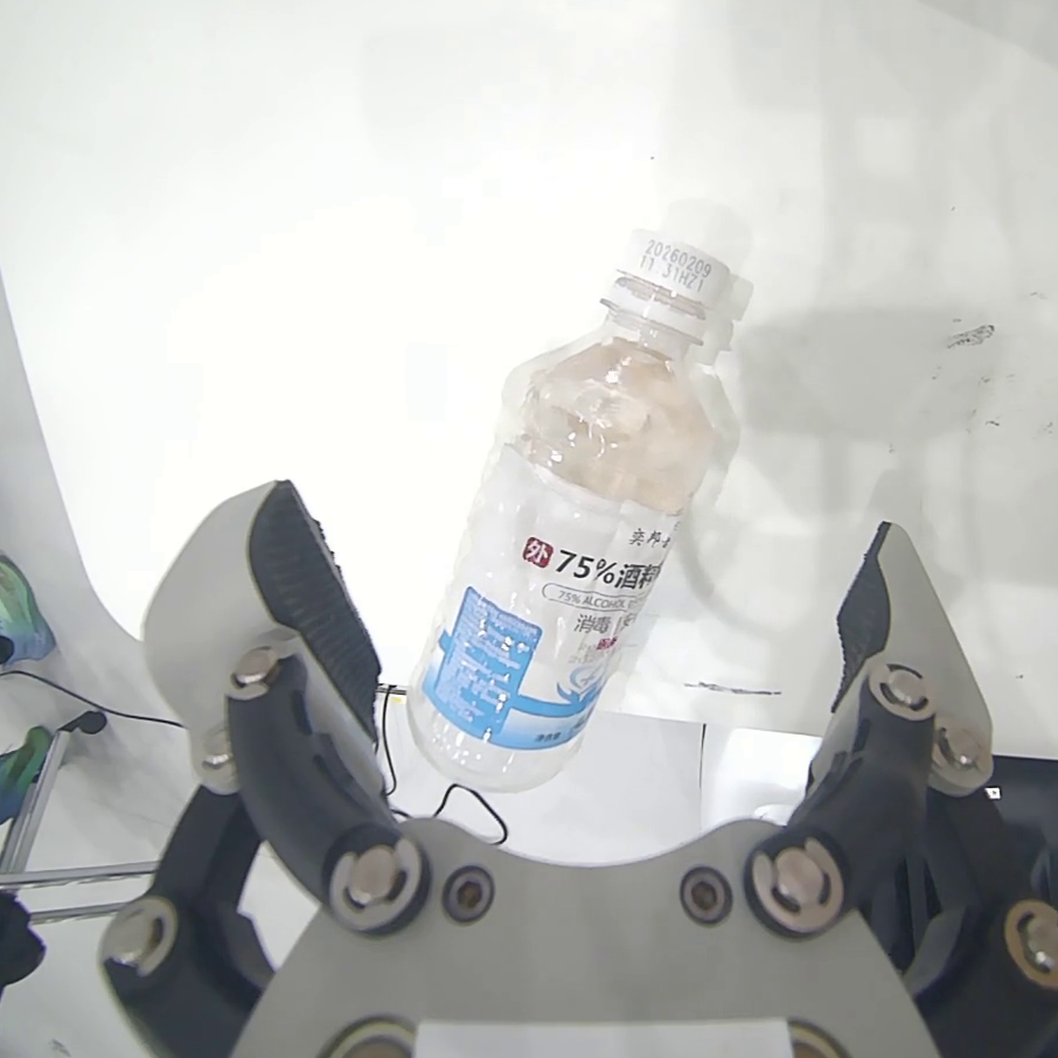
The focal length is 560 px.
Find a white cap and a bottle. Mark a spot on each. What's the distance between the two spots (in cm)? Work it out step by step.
White cap: pixel (667, 284), depth: about 14.0 cm
Bottle: pixel (605, 443), depth: about 14.5 cm
Offset in the image plane: about 4.2 cm
Depth offset = 14.5 - 14.0 = 0.5 cm
Total distance = sqrt(offset in the image plane^2 + depth offset^2) = sqrt(4.2^2 + 0.5^2) = 4.2 cm
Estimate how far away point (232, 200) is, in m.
0.215
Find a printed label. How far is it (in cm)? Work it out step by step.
Position in the image: (558, 571)
Opposite edges: (455, 577), (620, 646)
Apparent span = sqrt((620 - 455)^2 + (646 - 577)^2) = 179 px
True span: about 5.3 cm
Depth = focal length * true span / apparent span = 560 * 5.3 / 179 = 16.6 cm
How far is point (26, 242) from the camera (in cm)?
25.1
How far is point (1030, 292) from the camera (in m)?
0.155
